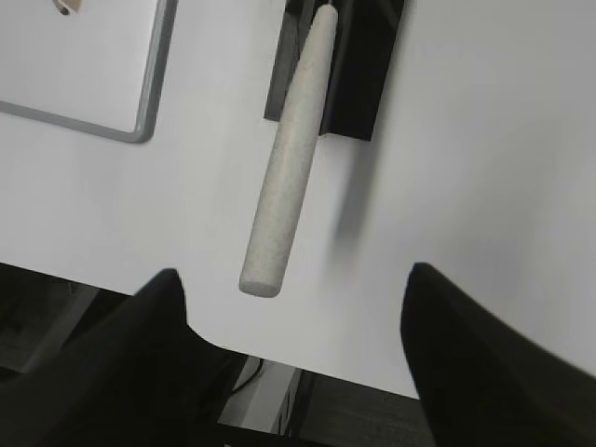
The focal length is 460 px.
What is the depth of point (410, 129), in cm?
31.9
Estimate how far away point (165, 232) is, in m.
0.35
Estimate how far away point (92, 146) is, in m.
0.34
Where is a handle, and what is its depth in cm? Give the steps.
Position in the image: (291, 162)
Endpoints: (273, 145), (312, 155)
Span in pixels = sqrt((312 - 273)^2 + (155 - 145)^2) = 40 px
Physical span: about 1.7 cm
Distance from the camera = focal length * physical span / span in pixels = 460 * 1.7 / 40 = 19.6 cm
